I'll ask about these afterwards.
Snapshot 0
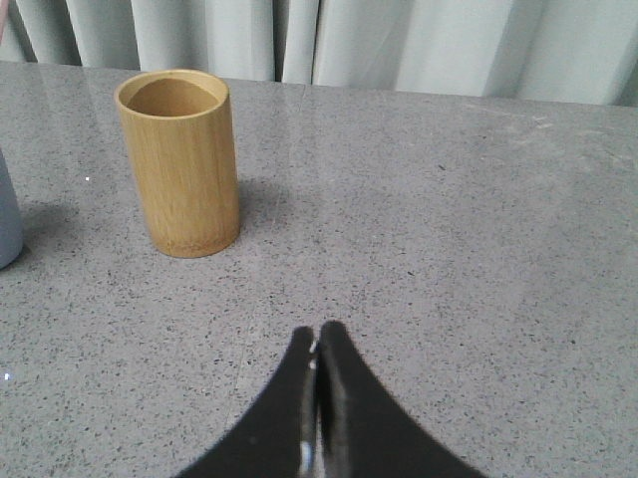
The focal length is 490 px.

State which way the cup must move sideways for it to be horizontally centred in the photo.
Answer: right
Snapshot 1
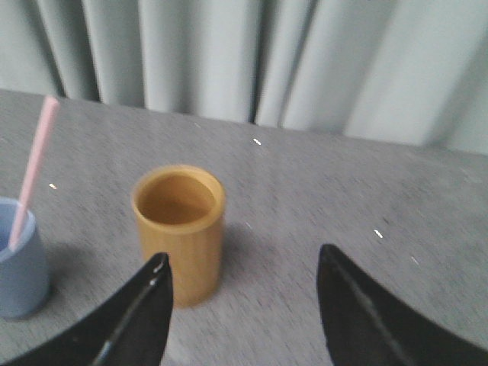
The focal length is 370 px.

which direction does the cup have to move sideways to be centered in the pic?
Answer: right
